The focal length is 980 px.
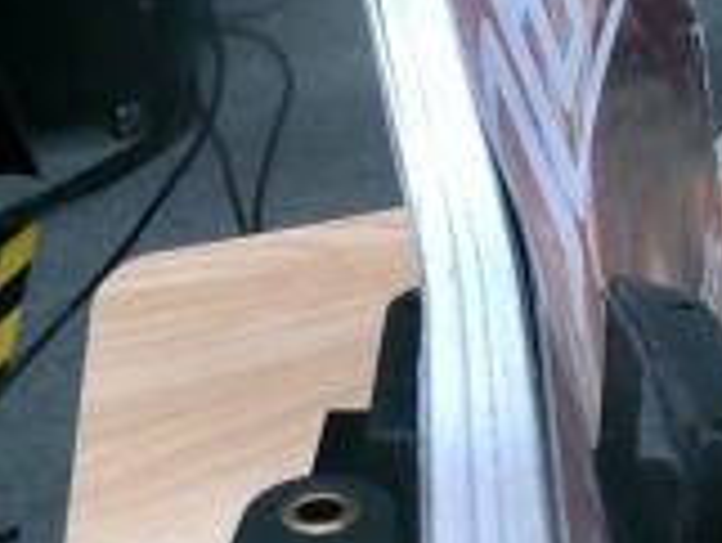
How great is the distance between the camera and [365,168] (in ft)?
4.550

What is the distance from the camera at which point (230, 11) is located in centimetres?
171.9

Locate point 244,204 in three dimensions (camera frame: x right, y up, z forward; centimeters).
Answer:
(-15.9, 9.2, 137.9)

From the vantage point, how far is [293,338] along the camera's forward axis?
1.296 ft

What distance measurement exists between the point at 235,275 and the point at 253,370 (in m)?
0.053

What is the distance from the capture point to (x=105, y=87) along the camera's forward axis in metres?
1.477

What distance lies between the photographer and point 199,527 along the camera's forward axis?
34.3 centimetres

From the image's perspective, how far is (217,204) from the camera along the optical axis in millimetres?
1388

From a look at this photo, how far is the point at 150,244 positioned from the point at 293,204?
0.660 feet

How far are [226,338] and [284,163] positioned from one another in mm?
1037

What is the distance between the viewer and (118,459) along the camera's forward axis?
36.9 centimetres

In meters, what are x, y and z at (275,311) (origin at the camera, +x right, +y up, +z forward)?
(-0.034, -0.017, 0.407)

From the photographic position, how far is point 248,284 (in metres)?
0.419

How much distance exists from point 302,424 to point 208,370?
1.94 inches

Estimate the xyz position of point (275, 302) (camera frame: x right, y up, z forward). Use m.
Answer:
(-0.035, -0.013, 0.410)

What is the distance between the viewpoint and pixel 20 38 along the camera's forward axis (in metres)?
1.405
